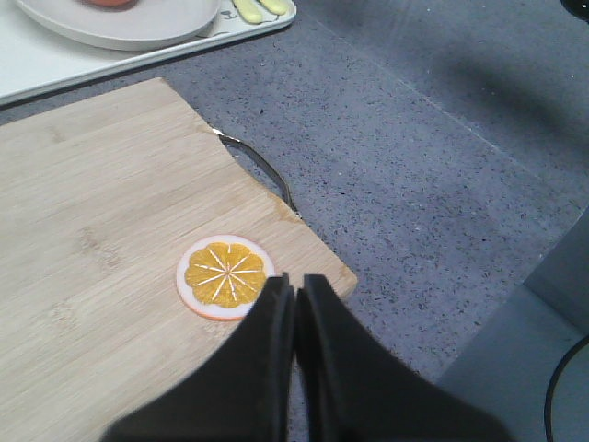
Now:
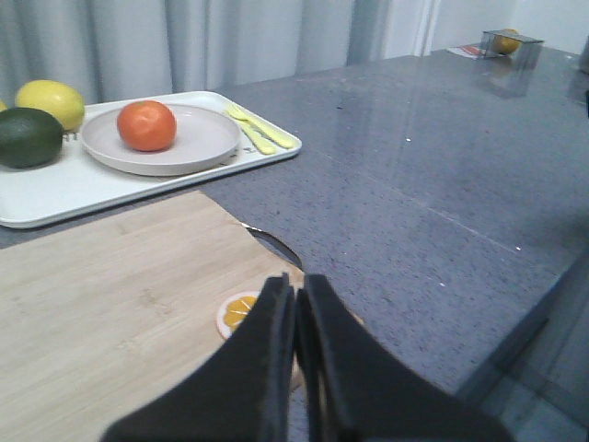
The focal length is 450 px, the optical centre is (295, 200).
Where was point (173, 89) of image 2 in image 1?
out of view
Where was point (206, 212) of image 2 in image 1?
[168, 112]
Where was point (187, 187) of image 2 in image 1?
[148, 67]
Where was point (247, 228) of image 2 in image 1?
[220, 138]
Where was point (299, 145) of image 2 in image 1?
[293, 12]
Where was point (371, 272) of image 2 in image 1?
[370, 201]
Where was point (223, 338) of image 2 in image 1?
[183, 303]
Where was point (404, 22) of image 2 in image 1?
out of view
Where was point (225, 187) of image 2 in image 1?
[195, 70]
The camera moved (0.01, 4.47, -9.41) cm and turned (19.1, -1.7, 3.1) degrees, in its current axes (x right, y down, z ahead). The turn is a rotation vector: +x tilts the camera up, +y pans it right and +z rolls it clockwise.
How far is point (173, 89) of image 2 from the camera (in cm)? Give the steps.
Same point in image 1: out of view, so can't triangulate
Depth ≈ 81.5 cm
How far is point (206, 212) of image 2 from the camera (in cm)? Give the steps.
Same point in image 1: (168, 112)
Lens distortion: small
Corrected for the turn = (168, 112) rotated by (-19.1, 1.7, -3.1) degrees = (183, 270)
Disparity in y = 270 − 212 = 58 px
Pixels from centre = 270 − 200 = 70 px
Depth = (focal length × move down − pixels from centre × move ahead) / disparity = (450 × 4.47 − 70 × (-9.41)) / 58 = (2011.5 − (-658.7)) / 58 = 2670.2 / 58 = 46.0 cm
